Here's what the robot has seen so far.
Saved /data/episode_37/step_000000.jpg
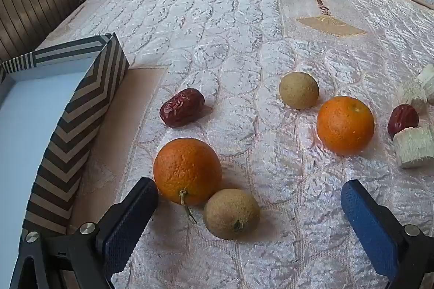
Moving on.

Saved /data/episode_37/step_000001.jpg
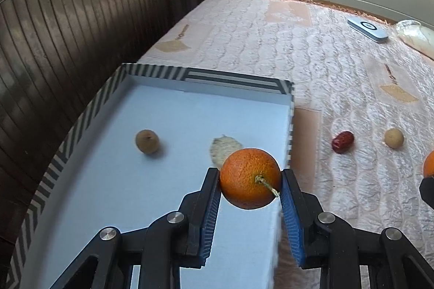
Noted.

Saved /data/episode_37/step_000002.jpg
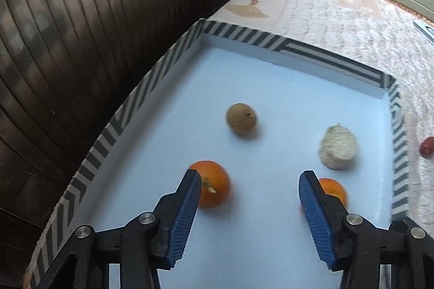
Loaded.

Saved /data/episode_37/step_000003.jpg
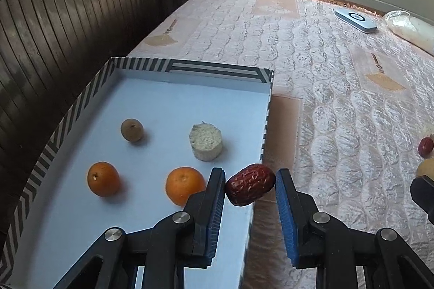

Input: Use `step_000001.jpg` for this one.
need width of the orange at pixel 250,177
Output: 30 mm
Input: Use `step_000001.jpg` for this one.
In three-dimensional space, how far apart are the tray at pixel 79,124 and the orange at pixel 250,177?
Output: 211 mm
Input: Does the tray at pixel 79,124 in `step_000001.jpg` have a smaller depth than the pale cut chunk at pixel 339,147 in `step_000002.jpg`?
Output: no
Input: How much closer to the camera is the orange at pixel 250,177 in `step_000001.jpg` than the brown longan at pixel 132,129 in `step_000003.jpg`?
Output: 106 mm
